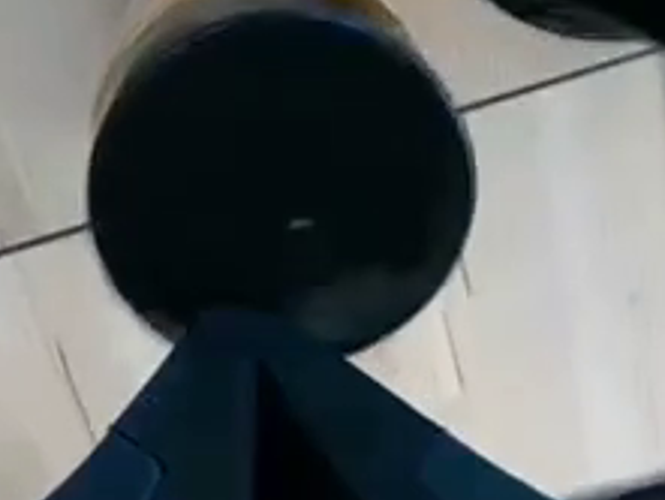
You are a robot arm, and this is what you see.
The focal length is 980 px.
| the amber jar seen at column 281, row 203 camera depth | 109 millimetres. |
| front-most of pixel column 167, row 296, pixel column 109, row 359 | Pixel column 167, row 296. |
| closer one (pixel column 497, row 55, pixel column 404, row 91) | Pixel column 404, row 91. |
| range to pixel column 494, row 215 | 292 millimetres. |
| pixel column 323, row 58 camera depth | 105 millimetres. |
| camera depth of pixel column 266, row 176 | 107 millimetres. |
